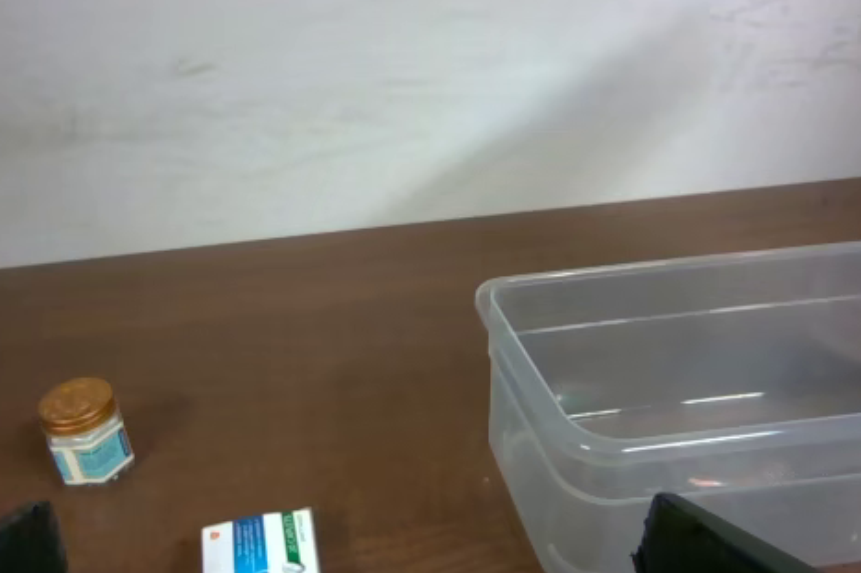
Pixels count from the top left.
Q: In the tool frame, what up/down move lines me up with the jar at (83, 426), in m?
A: down by 0.119 m
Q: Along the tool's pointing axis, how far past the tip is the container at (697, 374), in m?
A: 0.223 m
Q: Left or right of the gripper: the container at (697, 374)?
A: right
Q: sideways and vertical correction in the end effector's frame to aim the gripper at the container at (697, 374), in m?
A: right by 0.195 m / down by 0.107 m
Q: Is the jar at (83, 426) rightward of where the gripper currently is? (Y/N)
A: N
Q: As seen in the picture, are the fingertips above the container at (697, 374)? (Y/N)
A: N
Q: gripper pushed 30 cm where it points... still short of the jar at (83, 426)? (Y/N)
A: N
